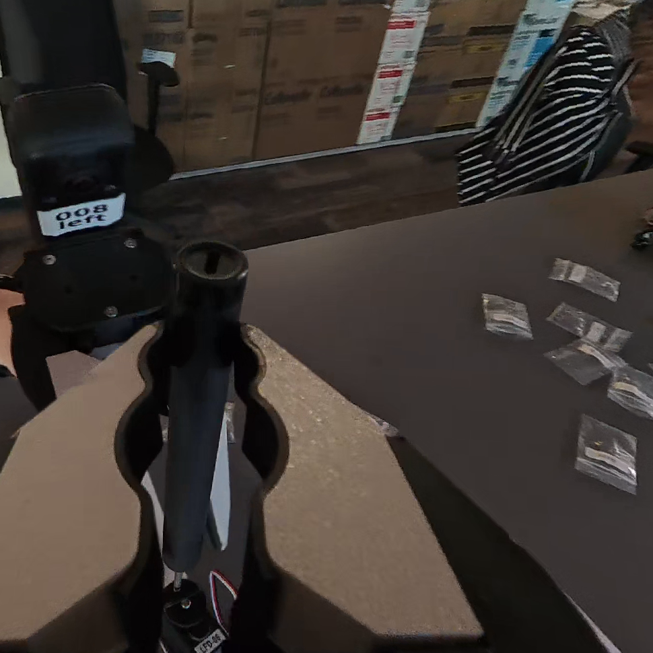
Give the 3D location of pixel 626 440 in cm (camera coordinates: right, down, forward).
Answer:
(22.1, 9.2, 47.3)

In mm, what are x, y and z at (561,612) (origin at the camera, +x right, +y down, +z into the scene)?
(28, 36, 72)

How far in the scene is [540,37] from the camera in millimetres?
3781

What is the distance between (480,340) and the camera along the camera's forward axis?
20.84 inches

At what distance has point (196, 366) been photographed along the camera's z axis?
0.14 m

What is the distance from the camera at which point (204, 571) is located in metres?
0.30

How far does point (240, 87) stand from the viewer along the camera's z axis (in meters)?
2.75

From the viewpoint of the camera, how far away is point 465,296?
0.58m

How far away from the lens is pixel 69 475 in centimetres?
7.8

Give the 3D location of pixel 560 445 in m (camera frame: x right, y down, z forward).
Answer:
(0.168, 0.094, 0.452)

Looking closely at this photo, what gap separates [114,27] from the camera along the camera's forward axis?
201.0cm

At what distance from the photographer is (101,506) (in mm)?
73
